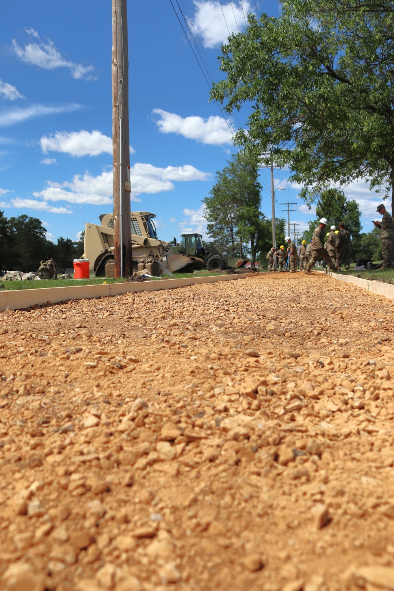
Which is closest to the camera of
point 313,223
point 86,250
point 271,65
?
point 271,65

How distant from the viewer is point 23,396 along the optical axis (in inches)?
102

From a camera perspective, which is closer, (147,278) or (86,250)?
(147,278)

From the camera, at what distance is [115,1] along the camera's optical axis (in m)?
9.88

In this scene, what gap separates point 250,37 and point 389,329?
1228cm

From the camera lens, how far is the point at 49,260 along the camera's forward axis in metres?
16.1

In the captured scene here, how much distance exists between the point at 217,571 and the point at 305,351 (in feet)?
8.49

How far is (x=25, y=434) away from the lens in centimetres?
213

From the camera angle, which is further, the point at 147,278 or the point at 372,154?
the point at 372,154

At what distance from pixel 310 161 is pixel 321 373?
13.4 meters

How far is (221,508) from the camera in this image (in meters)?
1.57

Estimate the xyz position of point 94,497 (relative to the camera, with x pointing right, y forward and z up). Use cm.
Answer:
(-41, 164, -81)

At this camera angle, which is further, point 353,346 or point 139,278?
point 139,278

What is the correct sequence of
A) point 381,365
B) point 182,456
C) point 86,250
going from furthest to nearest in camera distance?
point 86,250, point 381,365, point 182,456

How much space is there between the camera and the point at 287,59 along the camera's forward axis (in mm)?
13336

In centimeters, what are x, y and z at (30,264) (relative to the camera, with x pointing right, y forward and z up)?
(-2614, 6397, 479)

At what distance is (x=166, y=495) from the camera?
64.5 inches

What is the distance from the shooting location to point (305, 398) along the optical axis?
261 centimetres

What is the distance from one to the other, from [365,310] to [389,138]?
8670 millimetres

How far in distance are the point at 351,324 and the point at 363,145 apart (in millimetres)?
9293

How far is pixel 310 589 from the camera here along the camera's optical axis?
1209 mm

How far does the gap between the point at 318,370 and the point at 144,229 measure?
14.5m

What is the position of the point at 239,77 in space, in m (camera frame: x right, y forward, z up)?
(1.43, 13.61, 7.29)
